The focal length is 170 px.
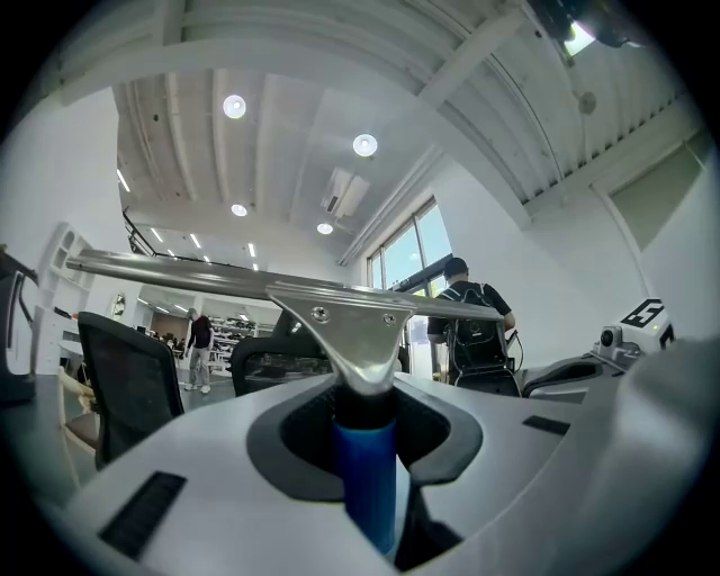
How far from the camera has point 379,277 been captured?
5.379 metres

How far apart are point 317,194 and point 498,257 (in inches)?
196.31

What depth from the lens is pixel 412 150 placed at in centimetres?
333.5

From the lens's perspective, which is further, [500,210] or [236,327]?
[236,327]

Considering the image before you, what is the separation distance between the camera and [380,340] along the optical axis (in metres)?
0.100

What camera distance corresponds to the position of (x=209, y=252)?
465.1 cm

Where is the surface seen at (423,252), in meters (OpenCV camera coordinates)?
(1.520, -0.892, 3.789)

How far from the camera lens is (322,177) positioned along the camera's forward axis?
4280mm

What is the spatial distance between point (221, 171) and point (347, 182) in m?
3.911

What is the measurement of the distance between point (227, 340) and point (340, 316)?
6.150 meters

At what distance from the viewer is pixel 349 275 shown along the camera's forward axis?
667.9cm

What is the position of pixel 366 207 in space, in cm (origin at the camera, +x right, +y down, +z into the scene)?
(23.5, -259.3, 498.5)

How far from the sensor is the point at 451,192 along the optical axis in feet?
9.264

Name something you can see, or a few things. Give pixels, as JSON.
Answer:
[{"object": "blue handle", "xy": [366, 474]}]

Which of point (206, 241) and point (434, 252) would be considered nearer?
point (434, 252)

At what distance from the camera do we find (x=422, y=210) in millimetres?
3985

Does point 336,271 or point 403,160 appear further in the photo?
point 336,271

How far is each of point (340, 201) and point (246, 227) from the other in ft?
11.260
